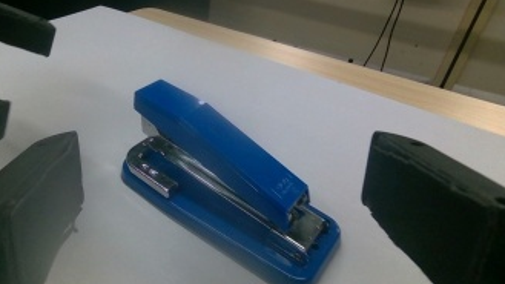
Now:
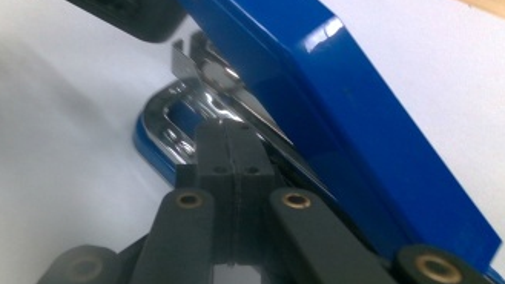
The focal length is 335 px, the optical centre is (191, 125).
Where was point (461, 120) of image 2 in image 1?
[330, 148]
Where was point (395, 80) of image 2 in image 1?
[290, 129]
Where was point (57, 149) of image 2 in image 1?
hidden
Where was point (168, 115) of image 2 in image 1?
[142, 157]
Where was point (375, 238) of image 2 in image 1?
[250, 194]
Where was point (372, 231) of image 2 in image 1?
[248, 190]
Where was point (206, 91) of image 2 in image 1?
[163, 138]
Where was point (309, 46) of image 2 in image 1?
[202, 102]
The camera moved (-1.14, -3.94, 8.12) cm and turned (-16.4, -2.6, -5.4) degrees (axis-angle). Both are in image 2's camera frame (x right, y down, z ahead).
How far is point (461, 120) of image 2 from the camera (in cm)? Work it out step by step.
Same point in image 1: (330, 148)
Lens distortion: small
Without the rotation = (330, 148) rotated by (16.4, 2.6, 5.4) degrees = (352, 65)
Disparity in x = 352 − 461 = -109 px
Pixels from centre = 352 − 191 = 161 px
Depth = (focal length × move right − pixels from centre × move ahead) / disparity = (335 × (-1.14) − 161 × 8.12) / (-109) = (-381.9 − 1307.32) / (-109) = -1689.22 / (-109) = 15.5 cm
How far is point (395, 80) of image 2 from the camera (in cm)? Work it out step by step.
Same point in image 1: (290, 129)
Lens distortion: small
Without the rotation = (290, 129) rotated by (16.4, 2.6, 5.4) degrees = (314, 41)
Disparity in x = 314 − 395 = -81 px
Pixels from centre = 314 − 191 = 123 px
Depth = (focal length × move right − pixels from centre × move ahead) / disparity = (335 × (-1.14) − 123 × 8.12) / (-81) = (-381.9 − 998.76) / (-81) = -1380.66 / (-81) = 17.0 cm
